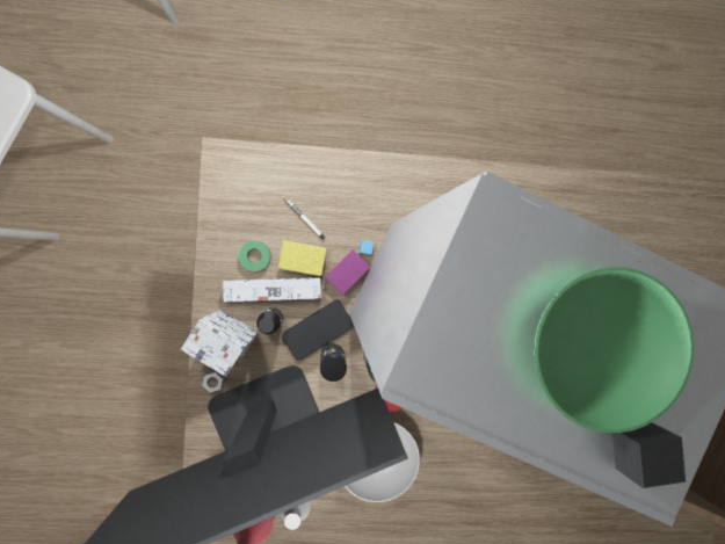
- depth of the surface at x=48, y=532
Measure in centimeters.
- Its depth is about 163.4 cm.
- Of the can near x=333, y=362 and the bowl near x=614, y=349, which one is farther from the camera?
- The can is more distant.
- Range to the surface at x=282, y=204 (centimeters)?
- Close to 103.4 cm.
